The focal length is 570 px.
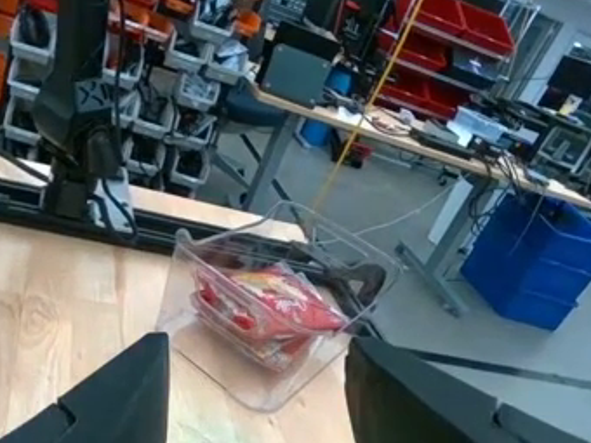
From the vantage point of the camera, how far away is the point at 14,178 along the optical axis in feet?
2.299

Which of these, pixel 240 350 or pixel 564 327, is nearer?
pixel 240 350

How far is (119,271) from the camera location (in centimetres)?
60.7

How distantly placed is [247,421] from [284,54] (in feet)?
6.709

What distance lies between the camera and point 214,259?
649mm

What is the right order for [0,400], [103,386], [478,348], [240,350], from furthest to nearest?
[478,348] → [240,350] → [0,400] → [103,386]

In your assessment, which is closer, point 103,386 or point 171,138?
point 103,386

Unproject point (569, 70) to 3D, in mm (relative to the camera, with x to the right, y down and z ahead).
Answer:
(2432, -1358, 5605)

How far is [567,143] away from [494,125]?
7.481 ft

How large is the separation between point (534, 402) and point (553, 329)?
102.0 centimetres

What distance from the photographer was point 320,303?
633 millimetres

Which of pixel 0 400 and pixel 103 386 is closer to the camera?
pixel 103 386

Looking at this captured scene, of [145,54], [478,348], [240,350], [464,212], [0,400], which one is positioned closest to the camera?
[0,400]

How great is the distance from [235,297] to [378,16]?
15.474ft

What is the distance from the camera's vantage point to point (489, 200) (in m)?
3.594

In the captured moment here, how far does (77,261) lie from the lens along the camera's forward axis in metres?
0.594

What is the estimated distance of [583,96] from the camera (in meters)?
5.661

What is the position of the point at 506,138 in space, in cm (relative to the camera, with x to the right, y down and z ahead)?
(112.4, -44.7, 329.7)

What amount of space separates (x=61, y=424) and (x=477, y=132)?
3404 millimetres

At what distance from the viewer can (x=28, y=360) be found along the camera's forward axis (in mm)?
430

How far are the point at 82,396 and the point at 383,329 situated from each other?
272.4 cm

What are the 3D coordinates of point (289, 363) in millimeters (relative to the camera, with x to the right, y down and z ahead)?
(-8, 143, 555)

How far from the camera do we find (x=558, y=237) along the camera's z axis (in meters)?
3.287
